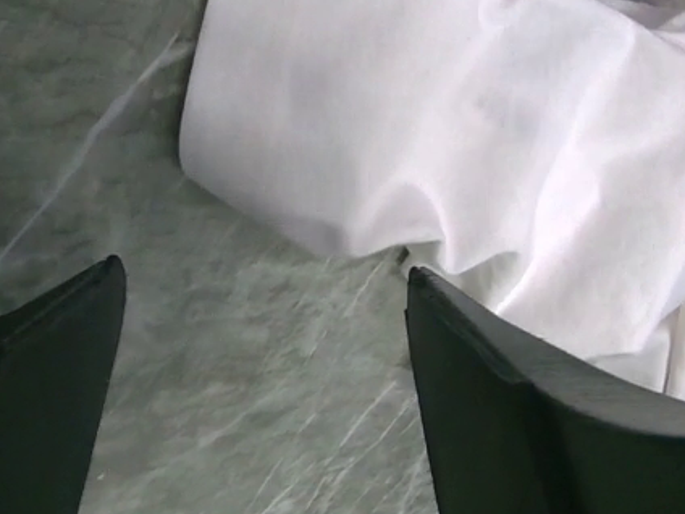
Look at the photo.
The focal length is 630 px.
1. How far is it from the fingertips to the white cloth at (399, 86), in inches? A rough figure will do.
Measured from the fingertips, the white cloth at (399, 86) is 3 in away.
